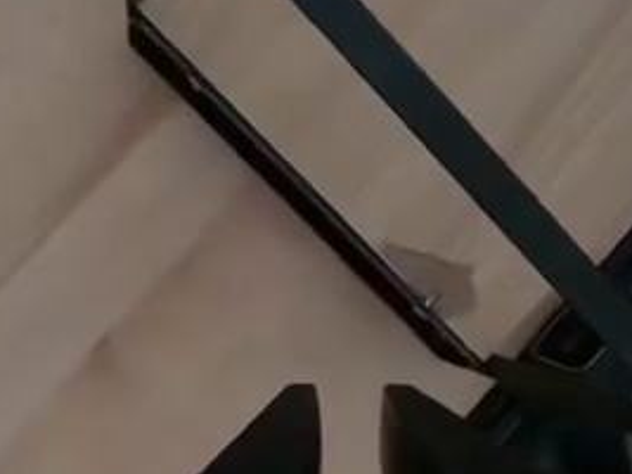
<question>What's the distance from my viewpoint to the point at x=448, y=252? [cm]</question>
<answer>About 33.2 centimeters.</answer>
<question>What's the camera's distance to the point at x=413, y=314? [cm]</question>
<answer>About 33.9 centimeters.</answer>
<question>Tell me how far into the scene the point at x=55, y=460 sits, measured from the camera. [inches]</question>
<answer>About 13.1 inches.</answer>
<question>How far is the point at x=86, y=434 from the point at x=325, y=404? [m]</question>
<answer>About 0.112 meters.</answer>
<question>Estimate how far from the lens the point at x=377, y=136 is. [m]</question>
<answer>About 0.323 meters.</answer>
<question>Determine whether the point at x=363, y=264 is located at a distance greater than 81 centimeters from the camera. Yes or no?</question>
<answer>No.</answer>
